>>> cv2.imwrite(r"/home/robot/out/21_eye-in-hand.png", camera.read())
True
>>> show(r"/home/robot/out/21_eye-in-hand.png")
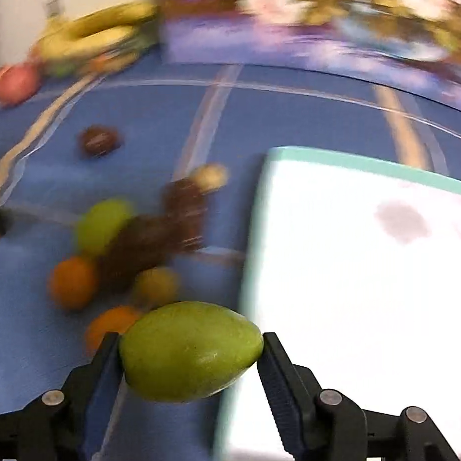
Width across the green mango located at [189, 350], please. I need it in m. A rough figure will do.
I'd put it at 0.04 meters.
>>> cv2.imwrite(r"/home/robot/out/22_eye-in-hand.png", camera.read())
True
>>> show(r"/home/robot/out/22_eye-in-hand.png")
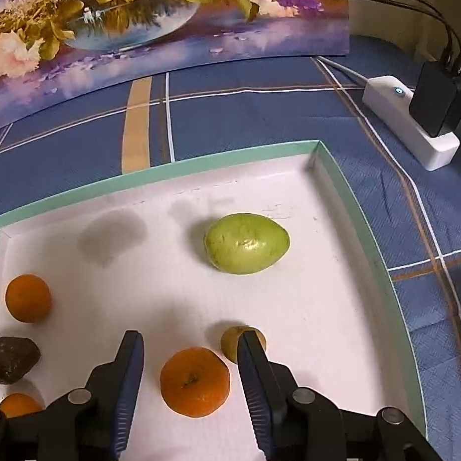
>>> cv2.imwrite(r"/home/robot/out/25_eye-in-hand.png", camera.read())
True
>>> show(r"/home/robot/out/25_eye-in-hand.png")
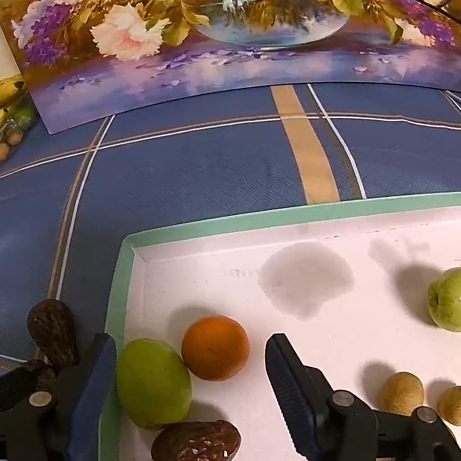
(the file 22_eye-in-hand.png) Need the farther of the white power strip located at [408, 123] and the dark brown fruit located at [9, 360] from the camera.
I'd go with the white power strip.
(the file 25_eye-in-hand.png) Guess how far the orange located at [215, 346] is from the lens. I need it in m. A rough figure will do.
Roughly 0.15 meters from the viewpoint.
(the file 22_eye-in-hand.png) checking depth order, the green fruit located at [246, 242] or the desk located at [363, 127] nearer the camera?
That would be the green fruit.
